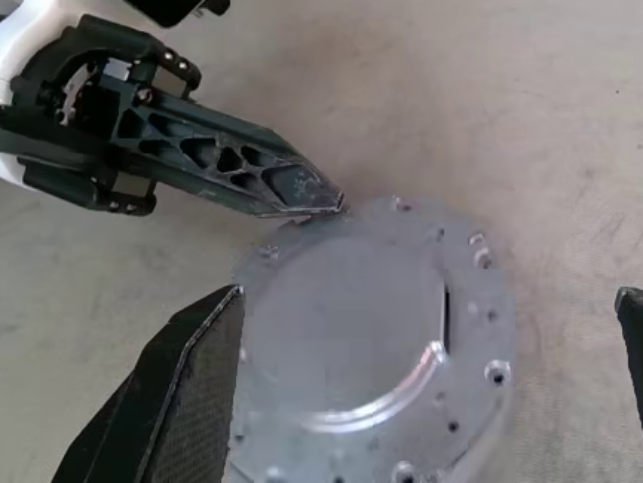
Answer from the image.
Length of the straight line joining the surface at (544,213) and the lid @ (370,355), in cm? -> 8.7 centimeters
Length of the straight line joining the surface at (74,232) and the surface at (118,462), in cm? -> 22.0 centimeters
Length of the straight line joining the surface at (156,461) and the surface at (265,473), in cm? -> 10.6 centimeters
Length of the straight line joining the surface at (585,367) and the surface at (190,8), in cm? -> 17.6 centimeters
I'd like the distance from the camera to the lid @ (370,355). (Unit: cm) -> 16.6 centimeters
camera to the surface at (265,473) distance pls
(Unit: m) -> 0.164 meters
